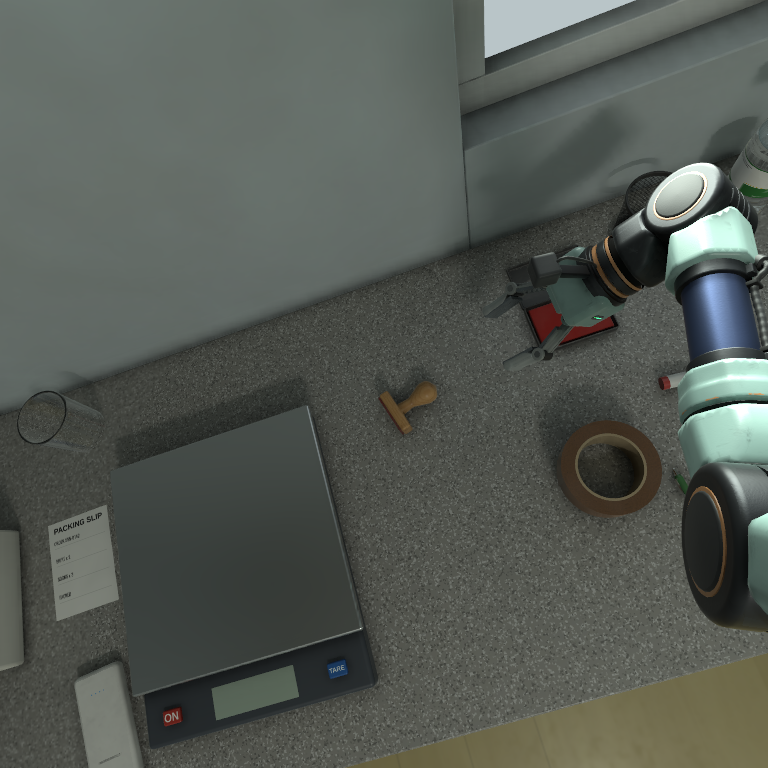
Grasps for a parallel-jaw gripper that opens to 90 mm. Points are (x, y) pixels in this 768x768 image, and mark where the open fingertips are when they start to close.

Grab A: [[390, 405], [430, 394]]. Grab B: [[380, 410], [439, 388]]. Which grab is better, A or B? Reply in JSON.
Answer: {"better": "B", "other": "too_narrow"}

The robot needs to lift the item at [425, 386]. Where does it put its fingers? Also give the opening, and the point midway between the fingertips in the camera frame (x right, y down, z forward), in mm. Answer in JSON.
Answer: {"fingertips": [[385, 418], [442, 389]], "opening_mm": 90, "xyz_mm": [42, 28, 761]}

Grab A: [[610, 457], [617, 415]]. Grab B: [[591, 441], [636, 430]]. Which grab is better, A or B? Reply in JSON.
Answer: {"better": "A", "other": "finger_hits_object"}

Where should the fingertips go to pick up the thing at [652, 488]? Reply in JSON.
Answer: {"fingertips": [[602, 522], [611, 490]]}

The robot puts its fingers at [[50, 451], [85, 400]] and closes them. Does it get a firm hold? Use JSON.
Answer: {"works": true}

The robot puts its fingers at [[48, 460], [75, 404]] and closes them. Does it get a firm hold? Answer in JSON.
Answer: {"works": false, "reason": "finger_hits_object"}

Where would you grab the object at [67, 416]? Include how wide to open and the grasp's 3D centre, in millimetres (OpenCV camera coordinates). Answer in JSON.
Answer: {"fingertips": [[59, 455], [84, 398]], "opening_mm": 89, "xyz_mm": [-462, 63, 794]}

